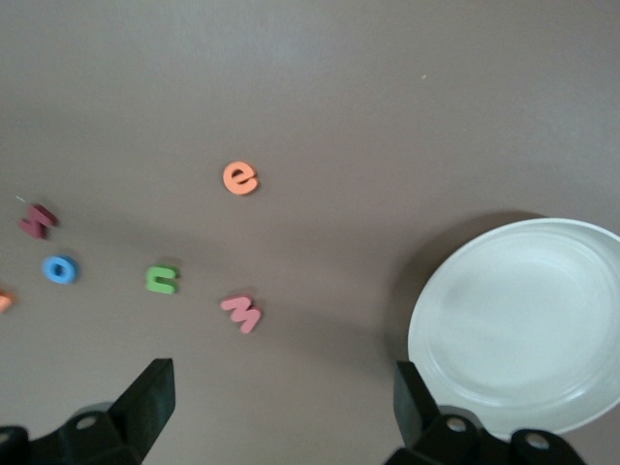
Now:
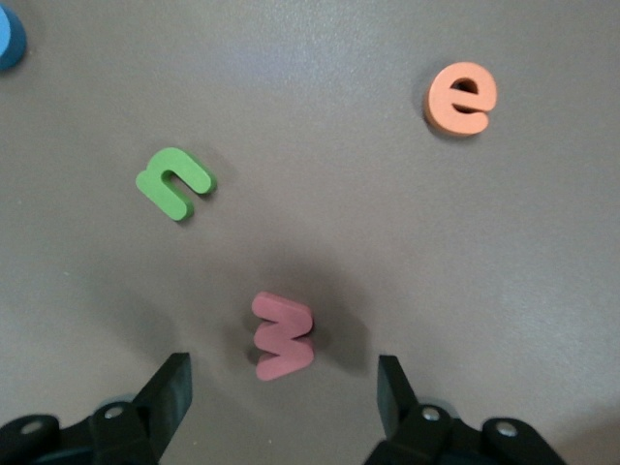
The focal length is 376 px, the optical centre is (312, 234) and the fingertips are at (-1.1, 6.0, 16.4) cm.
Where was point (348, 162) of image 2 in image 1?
[216, 227]
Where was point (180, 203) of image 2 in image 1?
[169, 286]
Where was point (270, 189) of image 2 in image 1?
[198, 257]
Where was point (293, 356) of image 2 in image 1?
[252, 316]
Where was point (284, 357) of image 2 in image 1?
[249, 319]
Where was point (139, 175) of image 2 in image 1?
[147, 285]
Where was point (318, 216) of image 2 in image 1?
[224, 256]
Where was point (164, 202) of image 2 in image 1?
[163, 290]
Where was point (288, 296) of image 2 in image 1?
[235, 294]
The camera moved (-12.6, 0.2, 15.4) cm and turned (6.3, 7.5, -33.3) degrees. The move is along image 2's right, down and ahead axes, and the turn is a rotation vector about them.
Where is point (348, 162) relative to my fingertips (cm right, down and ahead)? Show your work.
Match in image 1: (216, 227)
Lens distortion: small
Corrected for the turn = (216, 227) rotated by (-6.3, -7.5, 33.3) degrees = (174, 199)
Parallax in x = 174 − 348 = -174 px
Pixels from centre = 174 − 312 = -138 px
Depth = (focal length × move right − pixels from centre × move ahead) ÷ parallax = (376 × (-12.6) − (-138) × 15.4) ÷ (-174) = (-4737.6 − (-2125.2)) ÷ (-174) = -2612.4 ÷ (-174) = 15.0 cm
Right of the camera = (x − centre x) × depth ÷ focal length = (348 − 312) × 15.0 ÷ 376 = 1.4 cm
Down from the camera = (y − centre y) × depth ÷ focal length = (162 − 234) × 15.0 ÷ 376 = -2.9 cm
From the fingertips = (right, down, depth) − fingertips = (1.4, -2.9, 15.0) − (-1.1, 6.0, 16.4) = (2.5, -8.9, -1.4) cm
Between the fingers? no
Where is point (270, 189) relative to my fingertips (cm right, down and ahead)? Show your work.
Match in image 1: (198, 257)
Lens distortion: small
Corrected for the turn = (198, 257) rotated by (-6.3, -7.5, 33.3) degrees = (139, 214)
Parallax in x = 139 − 270 = -131 px
Pixels from centre = 139 − 312 = -173 px
Depth = (focal length × move right − pixels from centre × move ahead) ÷ parallax = (376 × (-12.6) − (-173) × 15.4) ÷ (-131) = (-4737.6 − (-2664.2)) ÷ (-131) = -2073.4 ÷ (-131) = 15.8 cm
Right of the camera = (x − centre x) × depth ÷ focal length = (270 − 312) × 15.8 ÷ 376 = -1.8 cm
Down from the camera = (y − centre y) × depth ÷ focal length = (189 − 234) × 15.8 ÷ 376 = -1.9 cm
From the fingertips = (right, down, depth) − fingertips = (-1.8, -1.9, 15.8) − (-1.1, 6.0, 16.4) = (-0.7, -7.9, -0.6) cm
Between the fingers? no
